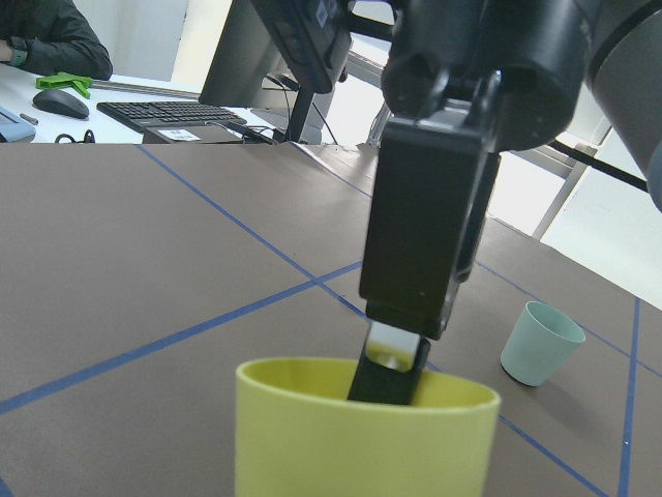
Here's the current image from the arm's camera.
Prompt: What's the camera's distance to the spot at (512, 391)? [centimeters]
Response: 57.9 cm

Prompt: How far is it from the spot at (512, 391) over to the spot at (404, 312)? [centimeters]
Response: 47.4 cm

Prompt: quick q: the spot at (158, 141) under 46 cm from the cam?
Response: No

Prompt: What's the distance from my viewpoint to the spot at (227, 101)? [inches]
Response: 41.7 in

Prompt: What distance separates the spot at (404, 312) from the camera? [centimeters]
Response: 17.2 cm

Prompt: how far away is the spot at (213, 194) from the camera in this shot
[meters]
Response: 0.731 m

